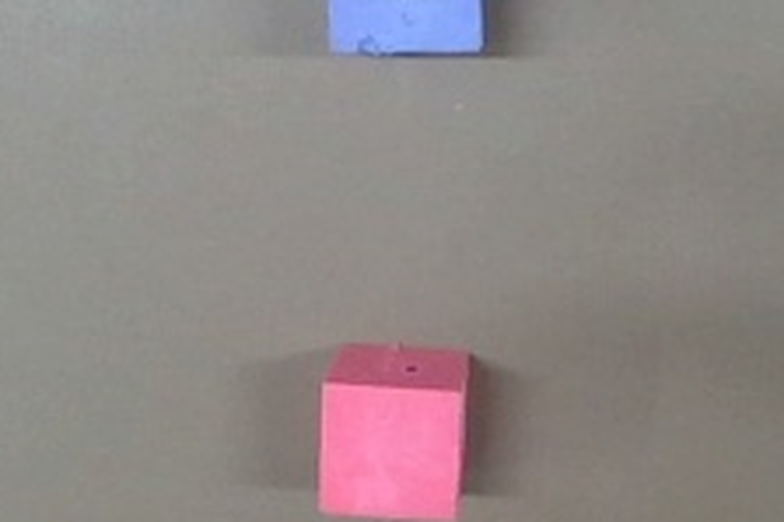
the block at 393,404 span across	2.4 inches.
